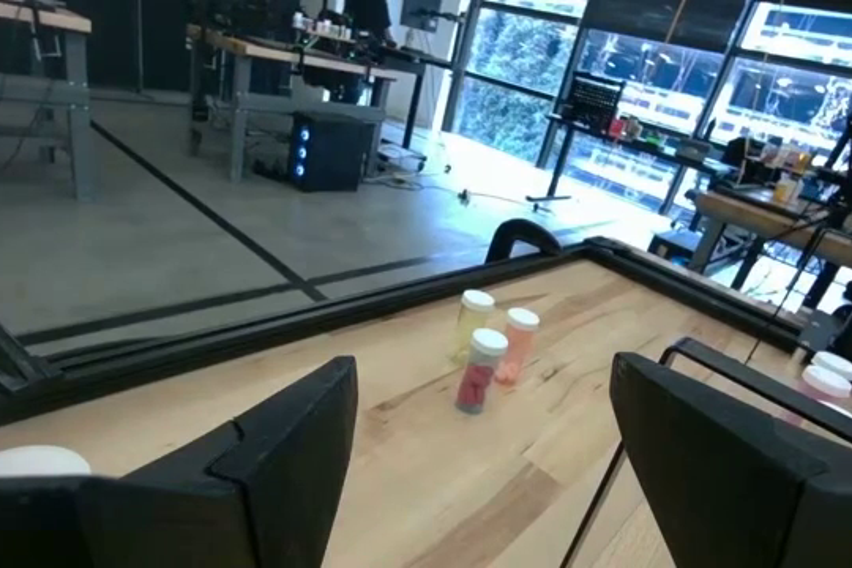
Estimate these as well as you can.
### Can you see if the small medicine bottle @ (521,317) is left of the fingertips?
no

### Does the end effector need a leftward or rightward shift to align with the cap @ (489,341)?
right

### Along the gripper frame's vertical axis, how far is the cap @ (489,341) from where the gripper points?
down 10.6 centimetres

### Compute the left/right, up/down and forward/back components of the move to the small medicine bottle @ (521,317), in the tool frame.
right 5.9 centimetres / down 11.3 centimetres / forward 29.4 centimetres

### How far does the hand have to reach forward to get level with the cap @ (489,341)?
approximately 23.6 centimetres

